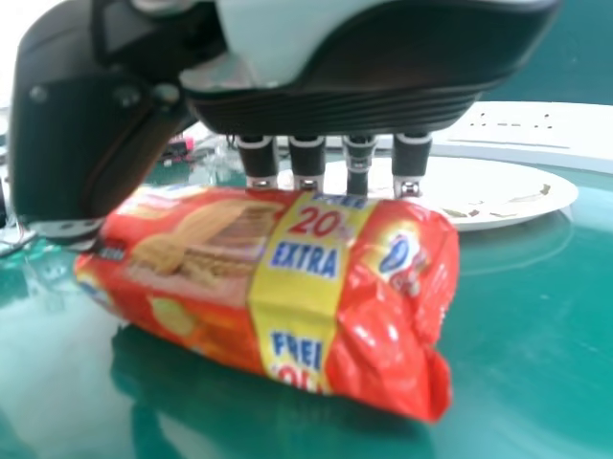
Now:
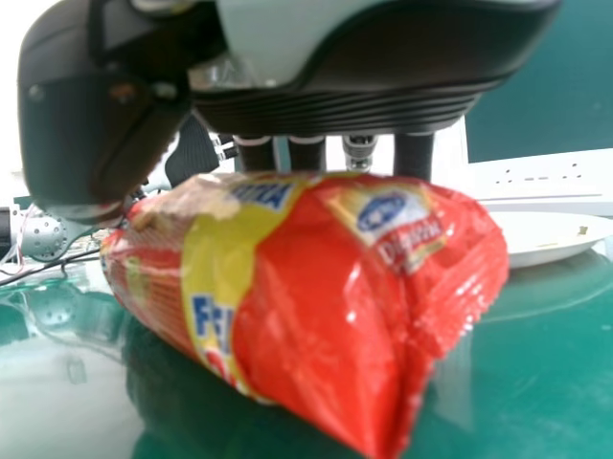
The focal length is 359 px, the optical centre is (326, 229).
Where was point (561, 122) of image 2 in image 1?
[537, 72]
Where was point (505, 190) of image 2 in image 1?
[478, 133]
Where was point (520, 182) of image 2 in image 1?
[493, 126]
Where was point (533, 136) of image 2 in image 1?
[509, 82]
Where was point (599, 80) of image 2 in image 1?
[578, 36]
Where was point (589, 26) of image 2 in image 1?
out of view
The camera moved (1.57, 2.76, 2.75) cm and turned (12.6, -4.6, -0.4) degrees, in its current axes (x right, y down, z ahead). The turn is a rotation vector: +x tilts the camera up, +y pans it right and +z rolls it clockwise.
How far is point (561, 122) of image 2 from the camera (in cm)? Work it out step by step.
In image 1: (537, 72)
Lens distortion: too large to triangulate
Depth by eye ≈ 51.3 cm
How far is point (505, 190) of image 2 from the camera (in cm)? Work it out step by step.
In image 1: (478, 133)
Lens distortion: too large to triangulate
Depth by eye ≈ 53.0 cm
